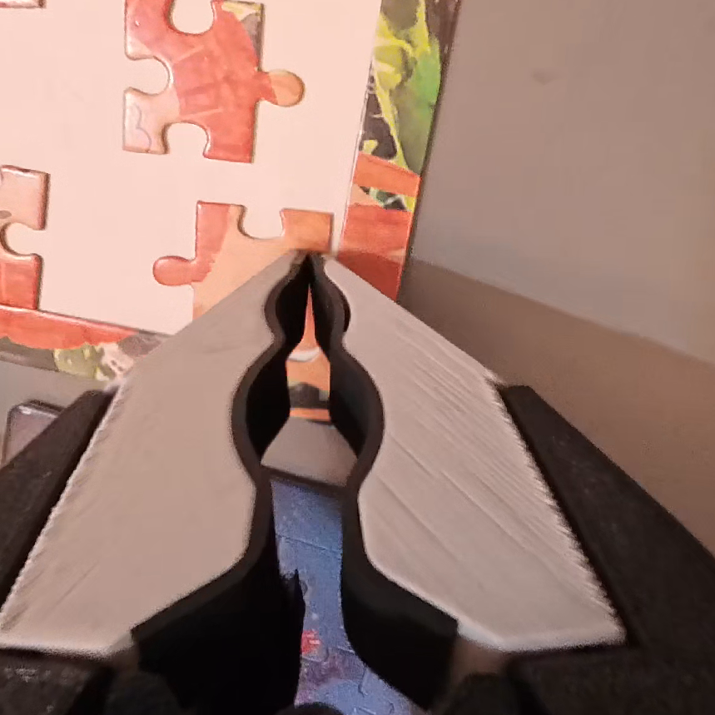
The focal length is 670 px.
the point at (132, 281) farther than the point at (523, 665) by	0.095 m
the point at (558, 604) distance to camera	0.070 m
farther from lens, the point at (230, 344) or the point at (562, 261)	the point at (562, 261)
